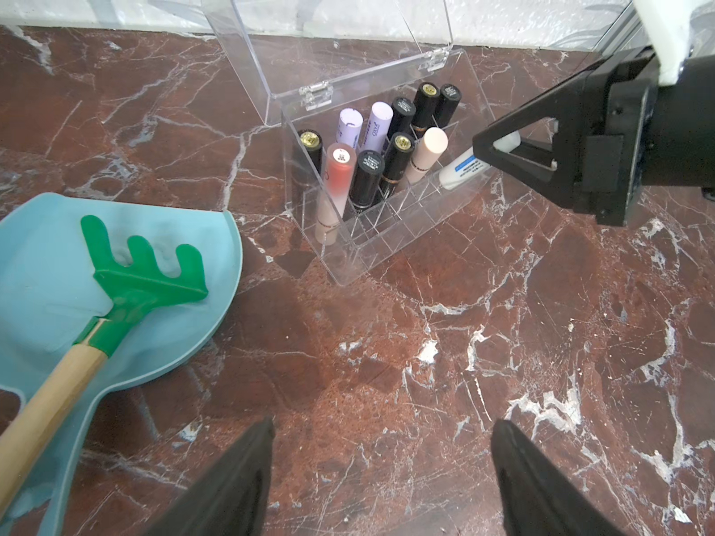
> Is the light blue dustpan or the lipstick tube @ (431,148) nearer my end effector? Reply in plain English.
The answer is the lipstick tube.
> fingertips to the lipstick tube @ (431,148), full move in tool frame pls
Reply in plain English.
Shift 0.038 m to the right, 0.061 m up and 0.173 m forward.
